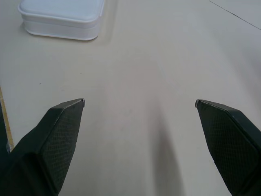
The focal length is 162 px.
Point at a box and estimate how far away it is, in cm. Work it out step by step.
Position in the image: (63, 18)
Edge pixels: (22, 20), (100, 20)
Apparent size = 100 - 22 = 78 px
Actual size ≈ 7.7 cm
Distance = focal length · actual size / apparent size = 162 · 7.7 / 78 = 16.0 cm
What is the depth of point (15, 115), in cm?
12.0
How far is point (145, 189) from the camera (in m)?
0.109
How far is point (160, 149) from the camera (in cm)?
12.6
